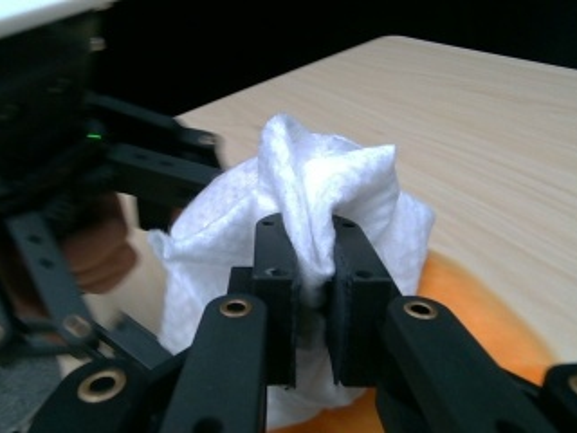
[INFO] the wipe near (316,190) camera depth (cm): 9.8
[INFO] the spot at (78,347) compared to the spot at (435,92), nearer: spot at (78,347)
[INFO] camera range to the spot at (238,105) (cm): 50.8
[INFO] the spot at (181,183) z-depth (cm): 15.0
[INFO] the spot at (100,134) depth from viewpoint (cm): 15.0
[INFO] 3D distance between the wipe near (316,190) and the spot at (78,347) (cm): 8.1
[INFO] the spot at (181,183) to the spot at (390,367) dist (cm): 10.8
